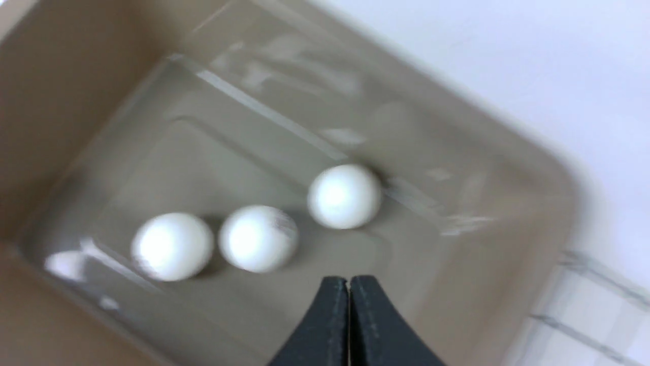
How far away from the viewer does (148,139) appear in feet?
0.980

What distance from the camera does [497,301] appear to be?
238 millimetres

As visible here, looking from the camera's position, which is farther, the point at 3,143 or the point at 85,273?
the point at 85,273

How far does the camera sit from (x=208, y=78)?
0.310m

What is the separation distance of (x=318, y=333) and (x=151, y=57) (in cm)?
26.1

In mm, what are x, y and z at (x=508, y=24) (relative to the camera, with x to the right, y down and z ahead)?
(124, -119, 330)

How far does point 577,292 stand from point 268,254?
196mm

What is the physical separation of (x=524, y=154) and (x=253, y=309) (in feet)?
0.581

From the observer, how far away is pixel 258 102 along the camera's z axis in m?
0.305

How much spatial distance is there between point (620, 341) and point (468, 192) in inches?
5.37

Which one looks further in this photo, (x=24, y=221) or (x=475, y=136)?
(x=24, y=221)

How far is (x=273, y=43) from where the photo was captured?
0.272 metres

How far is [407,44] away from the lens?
325 millimetres

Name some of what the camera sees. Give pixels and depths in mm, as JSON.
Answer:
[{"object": "box", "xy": [528, 167], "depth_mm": 227}]

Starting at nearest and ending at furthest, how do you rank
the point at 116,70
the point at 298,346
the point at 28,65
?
the point at 298,346 → the point at 28,65 → the point at 116,70

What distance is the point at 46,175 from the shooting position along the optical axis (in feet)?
0.899

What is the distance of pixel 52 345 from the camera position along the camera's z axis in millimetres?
237

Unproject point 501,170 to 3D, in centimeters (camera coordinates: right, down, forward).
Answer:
(8.7, -1.1, 24.2)
